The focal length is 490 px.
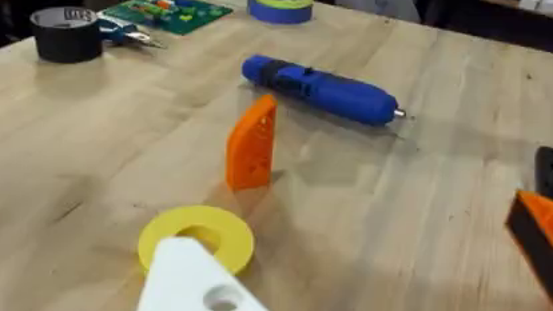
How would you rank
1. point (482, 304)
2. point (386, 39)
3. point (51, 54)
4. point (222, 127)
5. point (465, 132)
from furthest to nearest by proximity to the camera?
point (386, 39) → point (51, 54) → point (465, 132) → point (222, 127) → point (482, 304)

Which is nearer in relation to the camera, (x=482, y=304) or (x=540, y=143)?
(x=482, y=304)

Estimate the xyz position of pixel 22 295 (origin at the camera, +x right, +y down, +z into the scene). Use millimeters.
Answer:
(-178, 98, 339)

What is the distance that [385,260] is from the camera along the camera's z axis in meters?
0.399

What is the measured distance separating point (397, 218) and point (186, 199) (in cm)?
19.5

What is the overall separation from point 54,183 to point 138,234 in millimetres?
108

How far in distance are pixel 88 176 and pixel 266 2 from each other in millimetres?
525

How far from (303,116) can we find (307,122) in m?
0.012

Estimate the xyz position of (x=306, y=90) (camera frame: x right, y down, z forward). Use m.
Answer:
(0.037, -0.079, 0.594)

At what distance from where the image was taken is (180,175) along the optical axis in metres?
0.472

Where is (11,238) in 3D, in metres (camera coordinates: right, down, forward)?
(-0.209, 0.065, 0.384)

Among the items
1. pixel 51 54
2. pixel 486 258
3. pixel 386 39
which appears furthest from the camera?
pixel 386 39

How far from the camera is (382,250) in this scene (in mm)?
410

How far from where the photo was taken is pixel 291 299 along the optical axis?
1.165 feet

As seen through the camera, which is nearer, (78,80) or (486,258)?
(486,258)

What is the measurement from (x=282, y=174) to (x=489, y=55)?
537mm

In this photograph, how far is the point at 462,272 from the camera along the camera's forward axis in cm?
39.5

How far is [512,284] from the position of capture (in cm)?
38.9

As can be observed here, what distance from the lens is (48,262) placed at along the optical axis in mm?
367

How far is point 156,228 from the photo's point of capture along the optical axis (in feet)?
1.258

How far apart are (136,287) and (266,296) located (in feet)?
0.311

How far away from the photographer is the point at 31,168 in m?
0.463

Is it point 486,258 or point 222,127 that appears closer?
point 486,258
